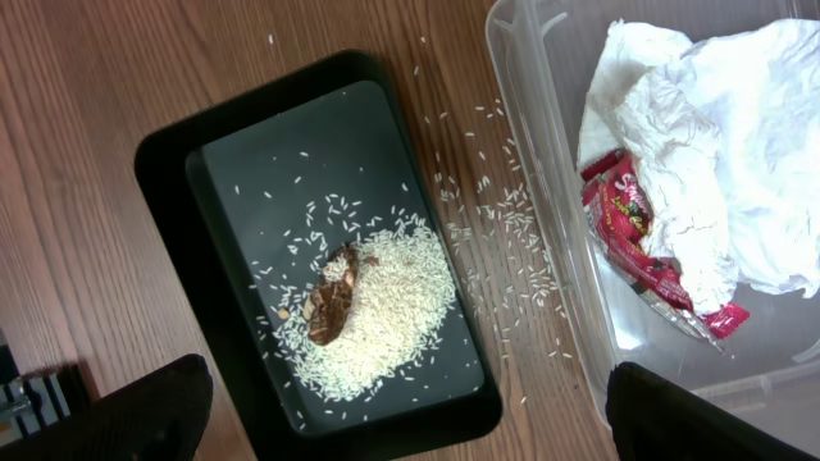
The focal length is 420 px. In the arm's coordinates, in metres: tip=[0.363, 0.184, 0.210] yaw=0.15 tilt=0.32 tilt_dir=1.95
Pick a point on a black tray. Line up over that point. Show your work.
Black tray: at (326, 114)
Spot straight below the gripper: (433, 237)
Gap right in the picture ~ -0.079 m
Gap up in the picture ~ 0.088 m
Picture right, in the arm's axes = (cos(yaw), sin(yaw)) = (cos(0.15), sin(0.15)) = (0.989, 0.149)
Picture up, in the arm's axes = (-sin(yaw), cos(yaw)) = (-0.149, 0.989)
Move = gap right * picture right + gap up * picture up = -0.079 * (0.989, 0.149) + 0.088 * (-0.149, 0.989) = (-0.091, 0.075) m
Goal = tip + move = (0.363, 0.184) + (-0.091, 0.075) = (0.272, 0.259) m
Distance to move = sqrt((-0.091)**2 + 0.075**2) = 0.118 m
Lined up to begin with (within 0.02 m)? 0.118 >= 0.02, so no
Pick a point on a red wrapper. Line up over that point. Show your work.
Red wrapper: at (616, 204)
Spot straight below the gripper: (433, 237)
Gap right in the picture ~ 0.119 m
Gap up in the picture ~ 0.027 m
Picture right, in the arm's axes = (cos(yaw), sin(yaw)) = (cos(0.15), sin(0.15)) = (0.989, 0.149)
Picture up, in the arm's axes = (-sin(yaw), cos(yaw)) = (-0.149, 0.989)
Move = gap right * picture right + gap up * picture up = 0.119 * (0.989, 0.149) + 0.027 * (-0.149, 0.989) = (0.114, 0.044) m
Goal = tip + move = (0.363, 0.184) + (0.114, 0.044) = (0.477, 0.228) m
Distance to move = sqrt(0.114**2 + 0.044**2) = 0.122 m
Lined up to begin with (within 0.02 m)? 0.122 >= 0.02, so no
